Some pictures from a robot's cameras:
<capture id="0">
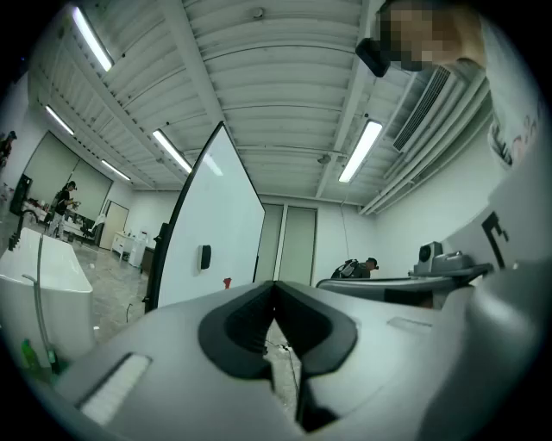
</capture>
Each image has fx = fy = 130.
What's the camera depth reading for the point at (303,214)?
2.88 metres
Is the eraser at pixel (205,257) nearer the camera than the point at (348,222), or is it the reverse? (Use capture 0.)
the eraser at pixel (205,257)
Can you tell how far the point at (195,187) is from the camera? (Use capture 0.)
0.41 metres
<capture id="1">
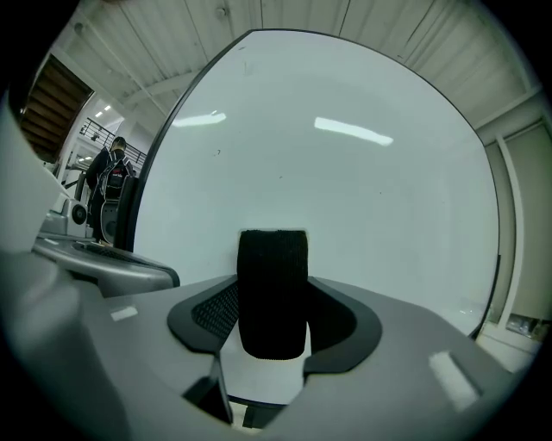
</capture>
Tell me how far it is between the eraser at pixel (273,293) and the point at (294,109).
0.19 metres
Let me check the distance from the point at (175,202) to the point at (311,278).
0.16 metres
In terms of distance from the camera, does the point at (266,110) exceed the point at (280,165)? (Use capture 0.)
no
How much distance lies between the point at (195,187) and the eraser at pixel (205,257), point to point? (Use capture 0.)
0.28 metres
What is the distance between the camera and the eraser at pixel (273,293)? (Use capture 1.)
0.08 metres
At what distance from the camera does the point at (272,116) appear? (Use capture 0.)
1.41 metres
